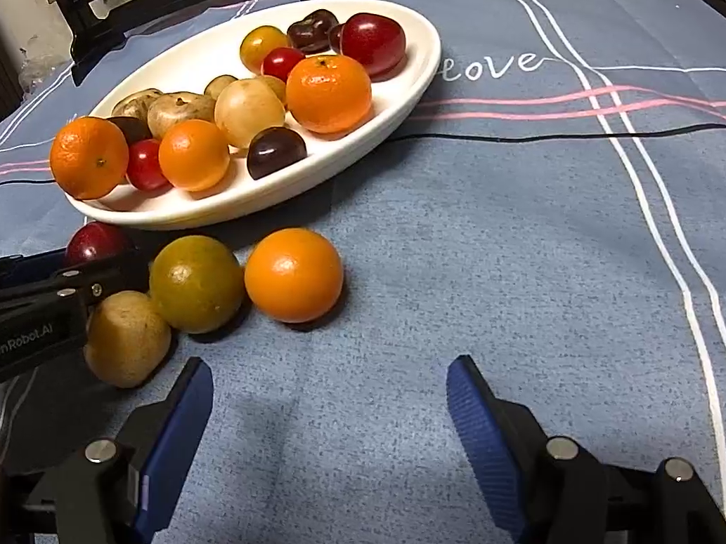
**Question:** Is the smooth orange fruit at column 293, row 272 over 80 millimetres across? Yes or no?
**Answer:** No.

**Question:** Which way, up or down in the image, would the smooth orange fruit at column 293, row 272 have to slide to end up at the dark cherry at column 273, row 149?
**Answer:** up

